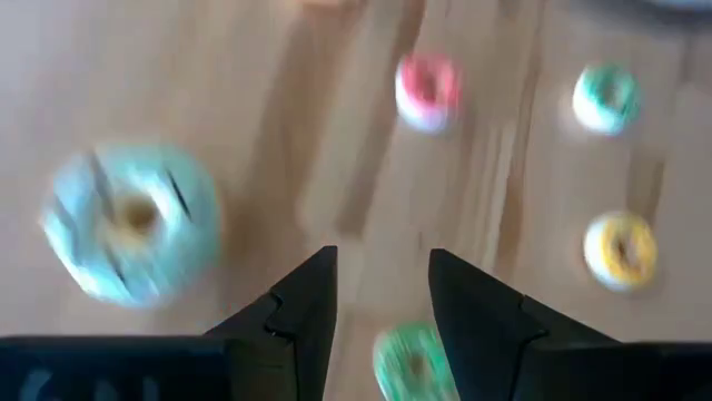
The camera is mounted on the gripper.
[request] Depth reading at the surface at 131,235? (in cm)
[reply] 19.2
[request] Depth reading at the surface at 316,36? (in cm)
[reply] 25.9
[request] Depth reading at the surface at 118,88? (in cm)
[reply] 22.8
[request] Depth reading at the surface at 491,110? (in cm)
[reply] 27.0
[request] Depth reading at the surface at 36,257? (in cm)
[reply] 20.1
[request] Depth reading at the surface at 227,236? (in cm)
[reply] 22.1
